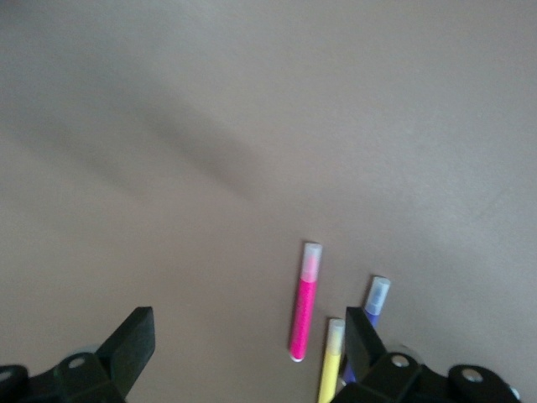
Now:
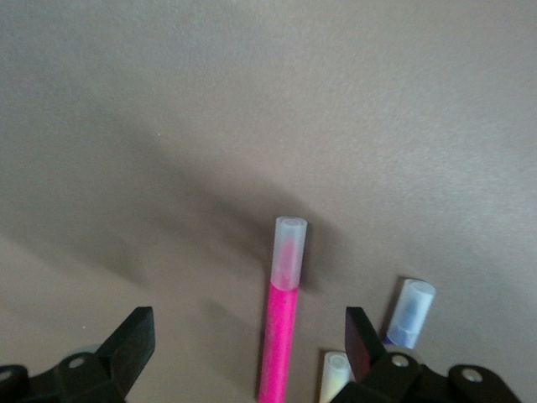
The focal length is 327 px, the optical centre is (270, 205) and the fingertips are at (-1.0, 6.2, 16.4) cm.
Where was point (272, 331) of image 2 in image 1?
[300, 306]
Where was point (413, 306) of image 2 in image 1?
[378, 292]
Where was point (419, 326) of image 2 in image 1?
[382, 302]
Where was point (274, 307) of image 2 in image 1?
[302, 292]
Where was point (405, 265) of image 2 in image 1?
[374, 268]
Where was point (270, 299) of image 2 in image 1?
[300, 287]
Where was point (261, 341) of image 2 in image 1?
[293, 312]
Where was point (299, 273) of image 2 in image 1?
[317, 273]
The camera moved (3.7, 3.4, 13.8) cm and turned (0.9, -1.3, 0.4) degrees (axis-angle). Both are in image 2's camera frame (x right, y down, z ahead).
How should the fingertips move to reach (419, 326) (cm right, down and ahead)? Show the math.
In image 1: (382, 302)
Lens distortion: small
Corrected for the turn = (382, 302) rotated by (-0.9, 1.3, -0.4) degrees = (392, 308)
Parallax in x = 392 − 419 = -27 px
Pixels from centre = 392 − 270 = 122 px
Depth = (focal length × move right − pixels from centre × move ahead) ÷ parallax = (327 × 3.7 − 122 × 13.8) ÷ (-27) = (1209.9 − 1683.6) ÷ (-27) = -473.7 ÷ (-27) = 17.5 cm
Right of the camera = (x − centre x) × depth ÷ focal length = (419 − 270) × 17.5 ÷ 327 = 8.0 cm
Down from the camera = (y − centre y) × depth ÷ focal length = (326 − 205) × 17.5 ÷ 327 = 6.5 cm
From the fingertips = (right, down, depth) − fingertips = (8.0, 6.5, 17.5) − (-1.0, 6.2, 16.4) = (9.0, 0.3, 1.1) cm
Between the fingers? no
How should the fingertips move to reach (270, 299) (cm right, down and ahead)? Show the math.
In image 1: (300, 287)
Lens distortion: small
Corrected for the turn = (300, 287) rotated by (-0.9, 1.3, -0.4) degrees = (308, 292)
Parallax in x = 308 − 270 = 38 px
Pixels from centre = 308 − 270 = 38 px
Depth = (focal length × move right − pixels from centre × move ahead) ÷ parallax = (327 × 3.7 − 38 × 13.8) ÷ 38 = (1209.9 − 524.4) ÷ 38 = 685.5 ÷ 38 = 18.0 cm
Right of the camera = (x − centre x) × depth ÷ focal length = (270 − 270) × 18.0 ÷ 327 = 0.0 cm
Down from the camera = (y − centre y) × depth ÷ focal length = (299 − 205) × 18.0 ÷ 327 = 5.2 cm
From the fingertips = (right, down, depth) − fingertips = (0.0, 5.2, 18.0) − (-1.0, 6.2, 16.4) = (1.0, -1.0, 1.6) cm
Between the fingers? no
